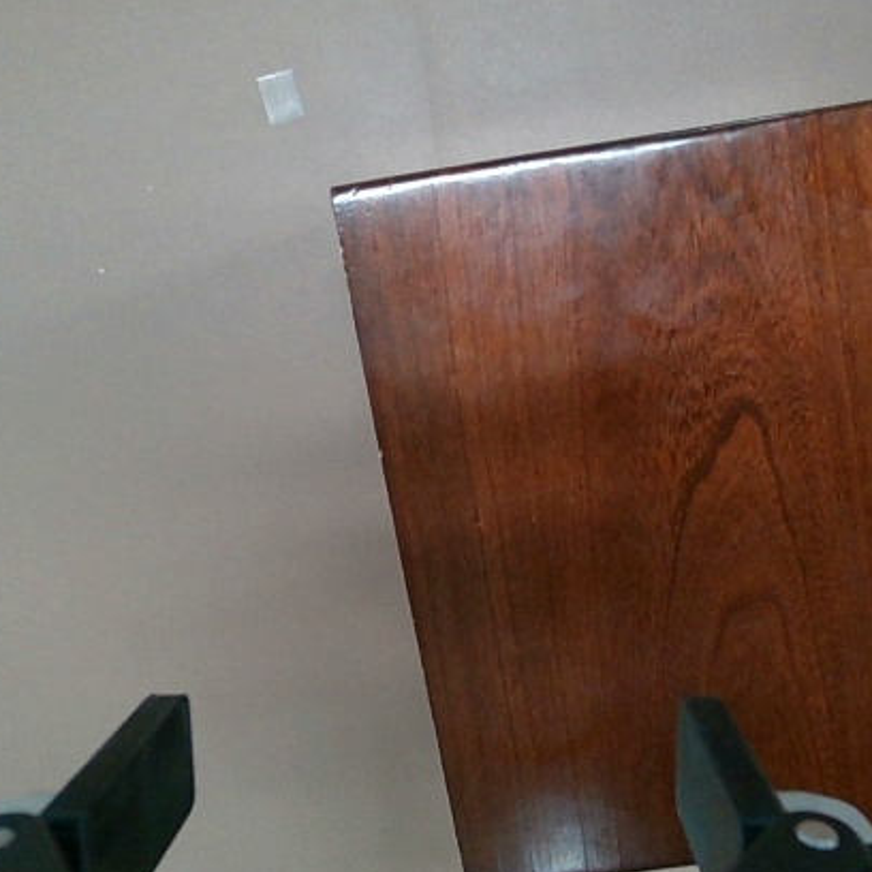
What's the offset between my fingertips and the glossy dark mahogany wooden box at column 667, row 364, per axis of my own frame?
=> right 8.6 centimetres, up 6.7 centimetres, forward 19.1 centimetres
